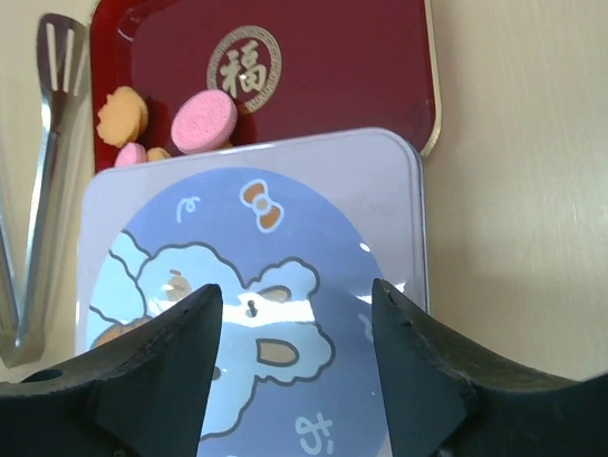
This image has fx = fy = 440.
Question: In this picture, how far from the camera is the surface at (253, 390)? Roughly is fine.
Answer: 7 inches

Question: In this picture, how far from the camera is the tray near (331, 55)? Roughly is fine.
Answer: 10 inches

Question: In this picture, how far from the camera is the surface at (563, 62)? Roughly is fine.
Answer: 8 inches

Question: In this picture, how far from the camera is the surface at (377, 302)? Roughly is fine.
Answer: 5 inches

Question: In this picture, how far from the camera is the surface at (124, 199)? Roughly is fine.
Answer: 9 inches

